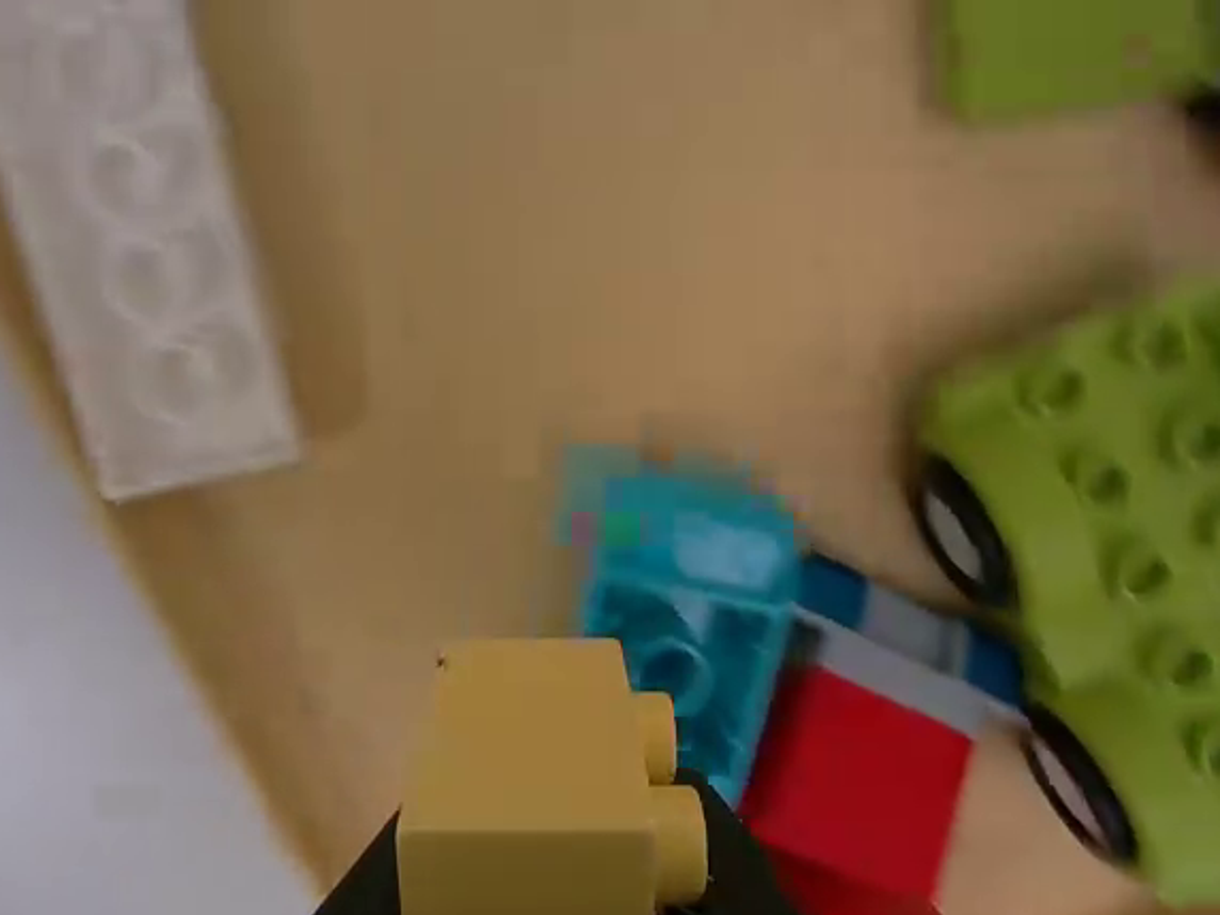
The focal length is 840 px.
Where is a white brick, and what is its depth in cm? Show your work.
Pixel: (133, 235)
Edges: (21, 260), (234, 198)
Size in the image = √((234 - 21)² + (260 - 198)²) = 222 px
True size ≈ 3.5 cm
Depth = focal length × true size / size in the image = 840 × 3.5 / 222 = 13.2 cm
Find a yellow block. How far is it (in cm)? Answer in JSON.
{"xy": [525, 788], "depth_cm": 6.3}
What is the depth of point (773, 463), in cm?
15.4
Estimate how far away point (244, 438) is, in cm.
13.8
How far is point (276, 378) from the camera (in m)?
0.14
